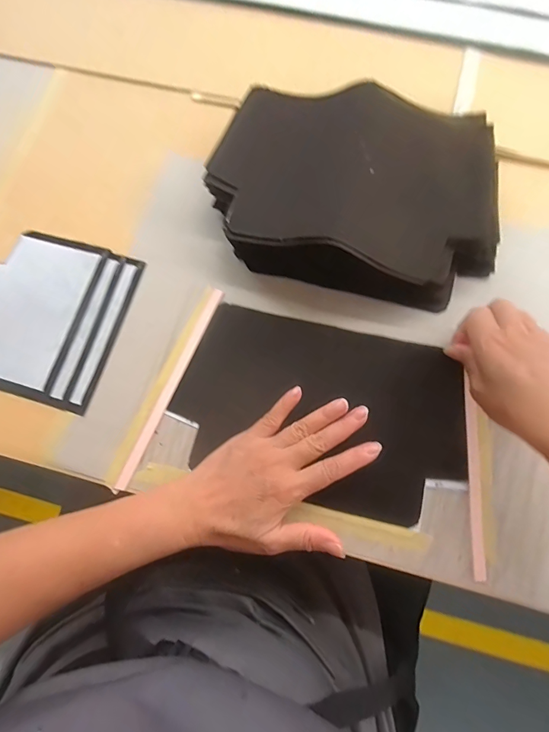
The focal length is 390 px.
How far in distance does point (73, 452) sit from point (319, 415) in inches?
9.16

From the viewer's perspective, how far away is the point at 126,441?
37.0cm

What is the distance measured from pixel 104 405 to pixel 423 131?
413 mm

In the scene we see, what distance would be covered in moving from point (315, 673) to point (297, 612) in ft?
0.194

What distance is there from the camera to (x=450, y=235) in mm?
360

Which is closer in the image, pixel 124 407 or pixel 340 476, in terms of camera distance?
pixel 340 476

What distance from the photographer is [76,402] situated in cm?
38.1

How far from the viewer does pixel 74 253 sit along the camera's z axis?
16.52 inches

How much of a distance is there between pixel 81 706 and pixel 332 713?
0.195 m

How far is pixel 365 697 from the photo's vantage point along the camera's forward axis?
0.337 metres

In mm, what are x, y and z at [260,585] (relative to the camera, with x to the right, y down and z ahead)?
(-14, 220, 389)

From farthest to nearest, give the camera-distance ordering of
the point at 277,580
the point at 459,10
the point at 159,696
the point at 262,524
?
the point at 459,10 → the point at 277,580 → the point at 262,524 → the point at 159,696

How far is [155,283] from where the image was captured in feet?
1.362

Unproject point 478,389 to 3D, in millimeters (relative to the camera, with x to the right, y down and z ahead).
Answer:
(169, 19, 322)

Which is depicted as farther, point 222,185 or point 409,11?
point 409,11

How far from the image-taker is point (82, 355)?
39.2cm

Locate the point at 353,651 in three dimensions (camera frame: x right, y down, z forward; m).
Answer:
(0.080, 0.289, 0.393)

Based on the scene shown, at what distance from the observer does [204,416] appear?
0.471 metres

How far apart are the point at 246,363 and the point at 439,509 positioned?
26.4 cm

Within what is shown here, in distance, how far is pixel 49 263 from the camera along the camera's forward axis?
415 mm

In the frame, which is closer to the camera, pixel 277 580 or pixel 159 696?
pixel 159 696

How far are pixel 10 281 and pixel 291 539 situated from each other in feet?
1.279

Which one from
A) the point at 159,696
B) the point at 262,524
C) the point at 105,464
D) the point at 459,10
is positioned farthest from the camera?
the point at 459,10
